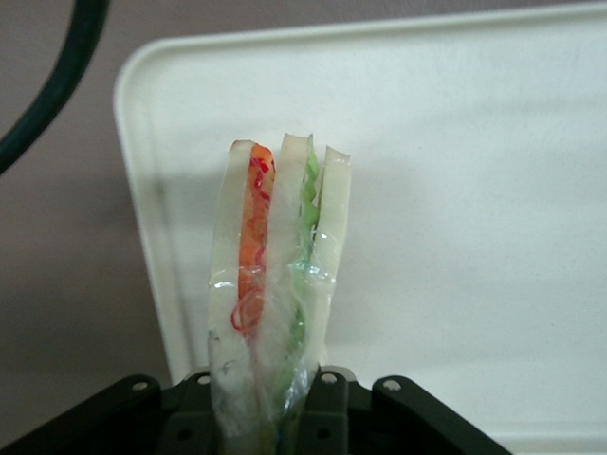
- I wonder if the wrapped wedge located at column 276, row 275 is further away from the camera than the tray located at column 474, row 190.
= no
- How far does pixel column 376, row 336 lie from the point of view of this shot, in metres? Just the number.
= 0.234
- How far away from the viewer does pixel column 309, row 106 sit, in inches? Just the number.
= 7.6
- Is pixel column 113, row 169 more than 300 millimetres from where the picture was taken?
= no
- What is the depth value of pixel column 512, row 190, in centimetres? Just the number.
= 20.2
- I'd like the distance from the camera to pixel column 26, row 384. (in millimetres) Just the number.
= 262
